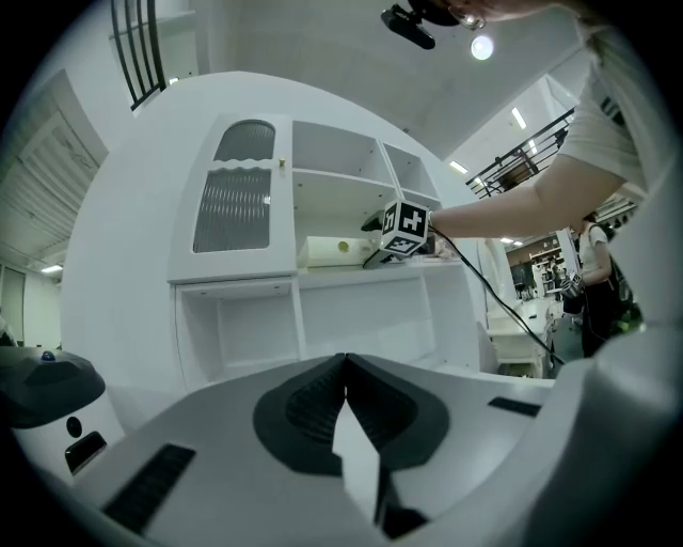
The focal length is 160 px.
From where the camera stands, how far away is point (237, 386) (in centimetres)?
6.1

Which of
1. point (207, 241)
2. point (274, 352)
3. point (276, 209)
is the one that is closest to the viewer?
point (207, 241)

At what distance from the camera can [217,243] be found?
0.997 feet

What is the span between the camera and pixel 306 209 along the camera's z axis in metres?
0.621

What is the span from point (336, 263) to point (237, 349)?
452 millimetres

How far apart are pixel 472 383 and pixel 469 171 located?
23.881 feet

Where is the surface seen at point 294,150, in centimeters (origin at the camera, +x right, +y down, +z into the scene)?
(-21.7, -56.4, 61.3)

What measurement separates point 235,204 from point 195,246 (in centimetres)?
13.6

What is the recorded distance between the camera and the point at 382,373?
0.078 meters

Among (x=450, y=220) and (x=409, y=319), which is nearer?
(x=450, y=220)

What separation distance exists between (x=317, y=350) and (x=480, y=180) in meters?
6.417

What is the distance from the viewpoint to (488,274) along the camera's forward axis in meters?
1.136

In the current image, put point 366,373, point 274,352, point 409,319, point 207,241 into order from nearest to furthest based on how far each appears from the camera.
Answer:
point 366,373 < point 207,241 < point 274,352 < point 409,319

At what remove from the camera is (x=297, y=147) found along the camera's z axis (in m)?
0.607

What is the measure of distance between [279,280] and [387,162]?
0.640 metres

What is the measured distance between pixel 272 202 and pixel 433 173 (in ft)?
4.915

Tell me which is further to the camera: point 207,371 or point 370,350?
point 370,350

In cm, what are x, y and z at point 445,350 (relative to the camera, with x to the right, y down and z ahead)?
(52.8, 39.4, 69.0)

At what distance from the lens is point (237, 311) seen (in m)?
0.494

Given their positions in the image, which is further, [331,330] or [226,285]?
[331,330]

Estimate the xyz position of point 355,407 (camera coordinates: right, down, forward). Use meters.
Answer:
(0.010, 0.093, 0.092)

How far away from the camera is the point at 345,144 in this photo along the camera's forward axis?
62.8 cm

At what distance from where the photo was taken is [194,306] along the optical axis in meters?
0.315
